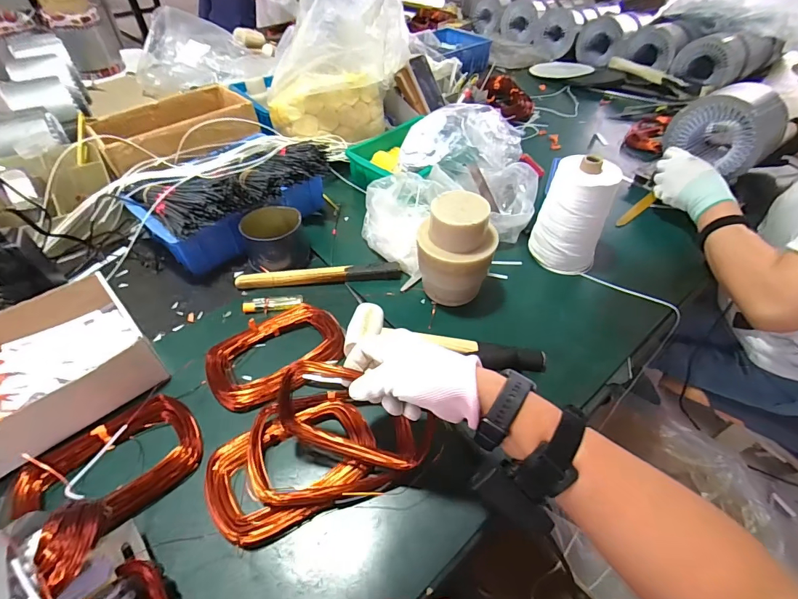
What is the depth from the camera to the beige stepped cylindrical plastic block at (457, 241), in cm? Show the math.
Edge pixels: (457, 190), (457, 306)
True size across the view ≈ 16.8 cm
Size in the image = 306 - 190 = 116 px
Focal length ≈ 400 px
Distance = focal length · true size / size in the image = 400 · 16.8 / 116 = 57.9 cm
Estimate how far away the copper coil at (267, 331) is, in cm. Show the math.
Edge pixels: (212, 393), (333, 317)
True size across the view ≈ 19.2 cm
Size in the image = √((333 - 212)² + (393 - 317)²) = 143 px
Distance = focal length · true size / size in the image = 400 · 19.2 / 143 = 53.7 cm
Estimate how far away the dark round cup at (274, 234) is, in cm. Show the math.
Edge pixels: (242, 238), (307, 238)
True size across the view ≈ 10.7 cm
Size in the image = 307 - 242 = 65 px
Distance = focal length · true size / size in the image = 400 · 10.7 / 65 = 65.8 cm
